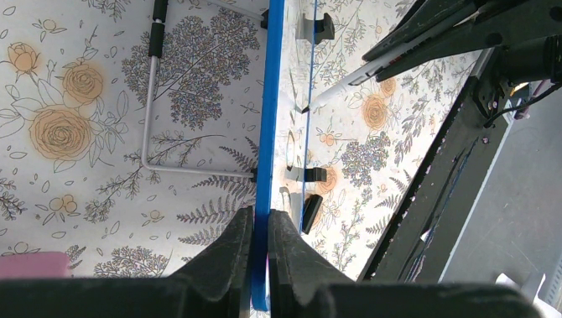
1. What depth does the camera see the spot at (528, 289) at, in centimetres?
65.3 cm.
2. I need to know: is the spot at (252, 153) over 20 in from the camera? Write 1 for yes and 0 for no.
0
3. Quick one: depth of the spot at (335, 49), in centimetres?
About 39.9 cm from the camera.
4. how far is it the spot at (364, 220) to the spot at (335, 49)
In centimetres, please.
Looks like 19.9 cm.
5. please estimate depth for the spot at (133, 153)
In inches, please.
Somewhere near 11.2 in.
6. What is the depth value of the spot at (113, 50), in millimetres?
I'd estimate 275 mm.
